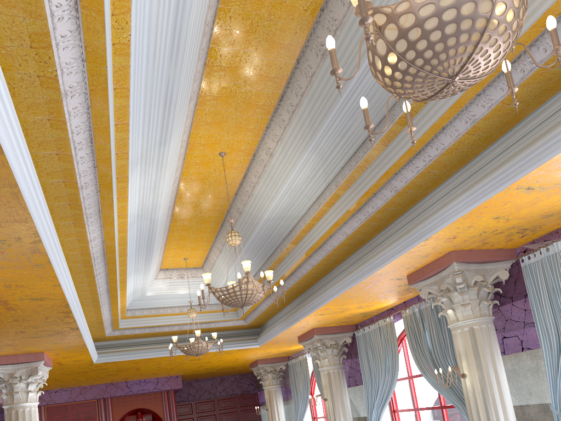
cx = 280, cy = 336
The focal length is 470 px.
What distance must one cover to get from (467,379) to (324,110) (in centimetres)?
389

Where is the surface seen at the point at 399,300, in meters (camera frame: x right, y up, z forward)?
(2.25, 0.68, 8.84)

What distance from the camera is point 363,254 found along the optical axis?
23.7 feet

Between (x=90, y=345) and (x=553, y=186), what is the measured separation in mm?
7825

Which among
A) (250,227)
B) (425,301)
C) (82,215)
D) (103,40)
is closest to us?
(103,40)

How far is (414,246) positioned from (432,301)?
2509 mm

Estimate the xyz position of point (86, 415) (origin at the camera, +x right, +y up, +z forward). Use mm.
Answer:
(-6298, -2552, 15258)

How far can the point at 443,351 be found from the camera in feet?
25.8

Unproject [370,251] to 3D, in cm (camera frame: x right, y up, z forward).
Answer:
(133, 126, 691)

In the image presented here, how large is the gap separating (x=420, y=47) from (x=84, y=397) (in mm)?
15061

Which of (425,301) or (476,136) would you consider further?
(425,301)

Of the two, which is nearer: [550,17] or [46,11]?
[550,17]

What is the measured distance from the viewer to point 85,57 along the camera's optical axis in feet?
9.73

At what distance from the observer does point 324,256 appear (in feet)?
24.0

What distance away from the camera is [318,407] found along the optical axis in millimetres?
14684

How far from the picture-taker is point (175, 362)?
499 inches

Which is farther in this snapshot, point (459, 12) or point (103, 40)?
point (103, 40)

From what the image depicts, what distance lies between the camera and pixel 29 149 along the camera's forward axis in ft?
11.9

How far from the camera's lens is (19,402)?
8624mm

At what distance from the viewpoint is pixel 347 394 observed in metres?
10.8

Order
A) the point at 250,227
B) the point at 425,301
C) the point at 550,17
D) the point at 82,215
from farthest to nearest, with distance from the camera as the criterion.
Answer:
the point at 425,301 > the point at 250,227 > the point at 82,215 > the point at 550,17

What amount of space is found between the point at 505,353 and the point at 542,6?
463cm

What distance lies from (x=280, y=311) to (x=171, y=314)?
2.53 m
